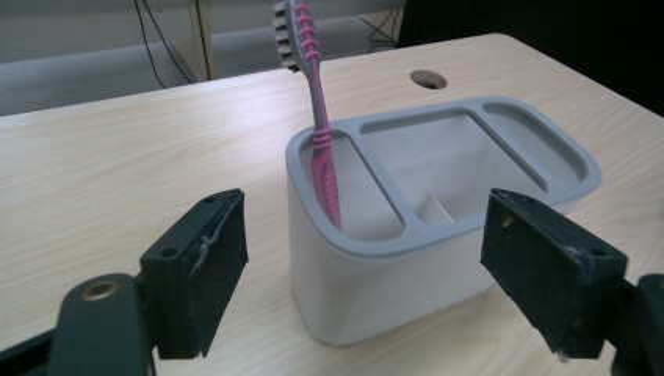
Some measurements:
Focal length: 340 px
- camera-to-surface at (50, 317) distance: 0.198 metres.
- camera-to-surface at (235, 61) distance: 1.646 metres.
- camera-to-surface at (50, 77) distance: 1.403 metres.
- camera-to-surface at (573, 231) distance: 0.073 metres.
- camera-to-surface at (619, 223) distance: 0.303 metres.
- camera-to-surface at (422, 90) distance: 0.425 metres.
